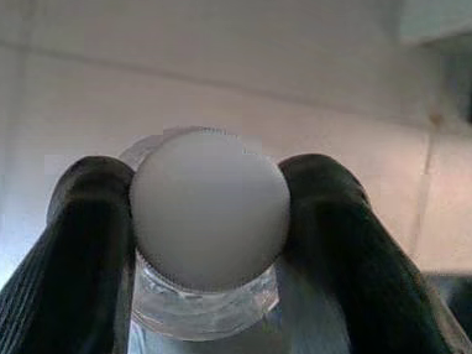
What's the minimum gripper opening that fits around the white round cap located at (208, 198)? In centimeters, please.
Around 3 cm, I'd say.
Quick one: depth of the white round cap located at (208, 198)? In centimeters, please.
The camera is 8 cm from the white round cap located at (208, 198).
